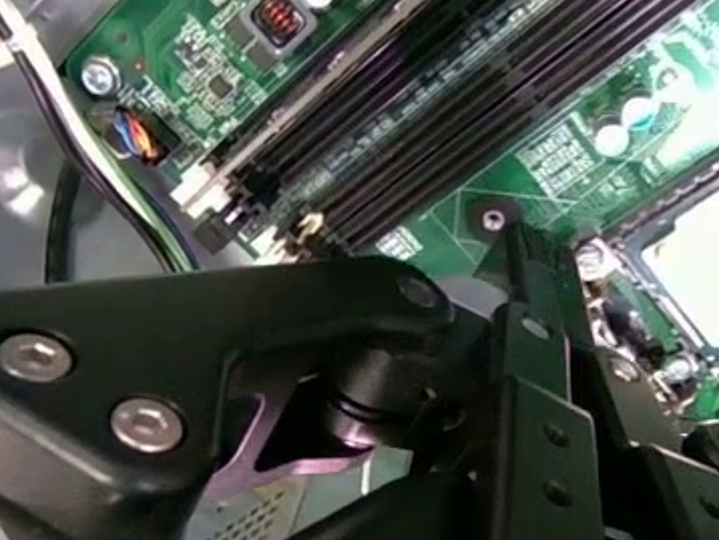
- camera range to the surface at (412, 183): 168 mm
- Euclidean distance the surface at (529, 324) to the surface at (412, 183): 58 mm
- deeper of the surface at (685, 217) and the surface at (529, 324): the surface at (685, 217)
- nearest pick (the surface at (276, 41), the surface at (181, 298)): the surface at (181, 298)
- larger camera distance the surface at (97, 500) or the surface at (513, 261): the surface at (513, 261)
